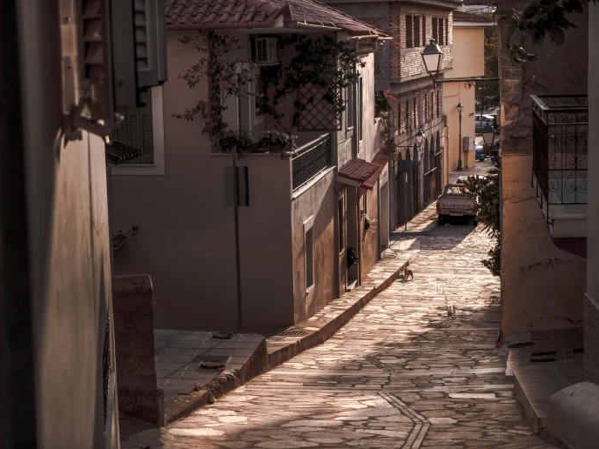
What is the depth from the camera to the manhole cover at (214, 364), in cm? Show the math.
Edge pixels: (199, 365), (225, 365)
True size across the view ≈ 30.8 cm
Size in the image = 225 - 199 = 26 px
Focal length ≈ 940 px
Depth = focal length · true size / size in the image = 940 · 30.8 / 26 = 1113.5 cm
